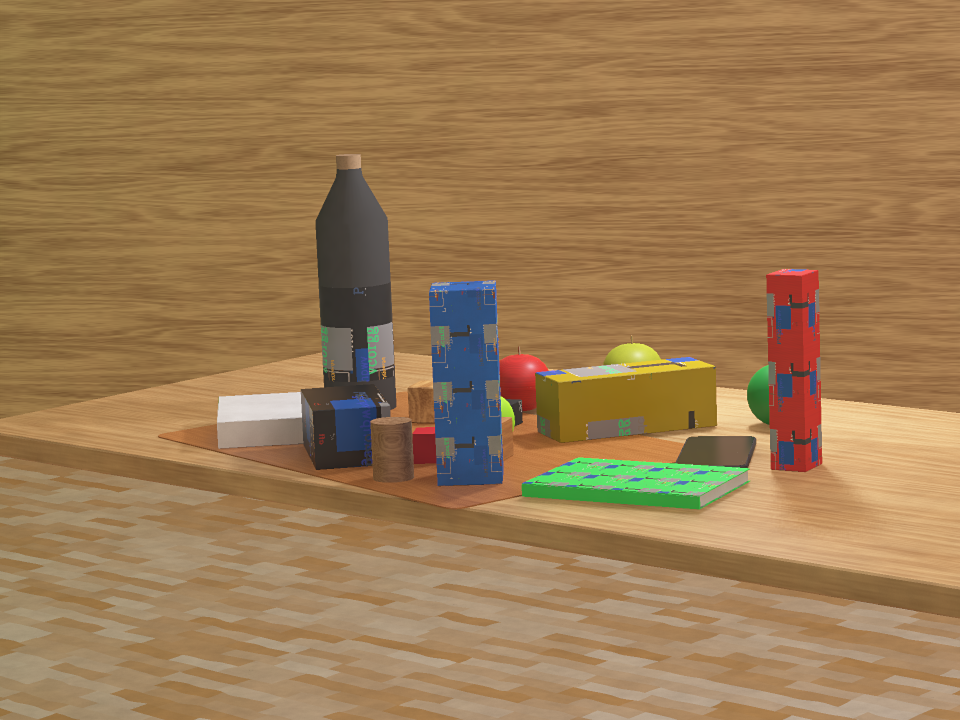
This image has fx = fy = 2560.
distance from the cylinder at (x=392, y=449) to the box at (x=341, y=424)? Roughly is fine.
0.1 m.
How far do you reckon the spot at (x=601, y=493) is from the spot at (x=843, y=601)? Roughly is fine.
2.3 m.
What distance is the cylinder at (x=392, y=449) from the camera at? Roughly is fine.
2.7 m.
depth of the spot at (x=840, y=551)
Roughly is fine.
2.3 m.
What is the distance between the camera and the box at (x=341, y=424)? Roughly is fine.
2.8 m.
How far does the spot at (x=936, y=77) lie from the point of view of this shot? Roughly is fine.
5.8 m.
